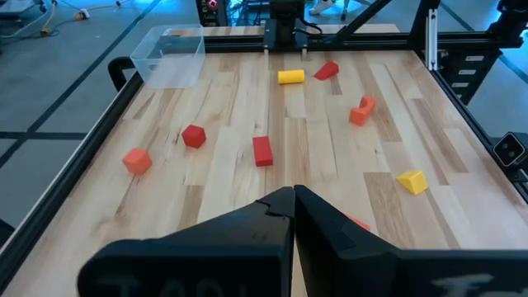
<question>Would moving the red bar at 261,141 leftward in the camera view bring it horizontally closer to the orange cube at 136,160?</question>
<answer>Yes.</answer>
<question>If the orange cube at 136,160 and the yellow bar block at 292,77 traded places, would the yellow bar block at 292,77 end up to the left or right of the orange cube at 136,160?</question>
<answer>Left.</answer>
